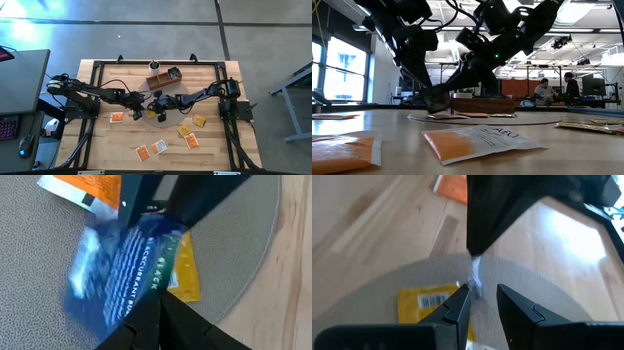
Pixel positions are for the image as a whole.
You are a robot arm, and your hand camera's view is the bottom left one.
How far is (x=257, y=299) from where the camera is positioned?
0.21 meters

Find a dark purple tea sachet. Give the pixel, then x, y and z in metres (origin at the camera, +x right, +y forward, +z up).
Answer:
[124,269], at (-0.013, 0.109, -0.003)

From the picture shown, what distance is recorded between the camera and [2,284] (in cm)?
15.7

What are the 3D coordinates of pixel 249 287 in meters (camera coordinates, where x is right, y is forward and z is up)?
(0.074, 0.215, -0.020)

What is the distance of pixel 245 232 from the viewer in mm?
225

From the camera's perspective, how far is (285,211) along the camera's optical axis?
24.5 centimetres

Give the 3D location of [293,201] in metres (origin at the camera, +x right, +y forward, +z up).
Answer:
(0.126, 0.251, 0.057)

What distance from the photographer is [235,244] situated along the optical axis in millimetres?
219

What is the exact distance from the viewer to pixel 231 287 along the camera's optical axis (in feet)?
0.68

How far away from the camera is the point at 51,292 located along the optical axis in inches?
6.51

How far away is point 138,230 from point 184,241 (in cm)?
9.5

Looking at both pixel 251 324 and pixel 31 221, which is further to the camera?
pixel 251 324

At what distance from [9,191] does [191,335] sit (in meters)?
0.16

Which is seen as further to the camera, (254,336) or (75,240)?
(254,336)

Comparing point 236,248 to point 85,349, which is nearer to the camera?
point 85,349

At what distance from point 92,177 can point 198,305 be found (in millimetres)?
120

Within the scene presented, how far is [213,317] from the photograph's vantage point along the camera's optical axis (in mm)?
198

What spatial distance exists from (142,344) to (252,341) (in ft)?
0.55
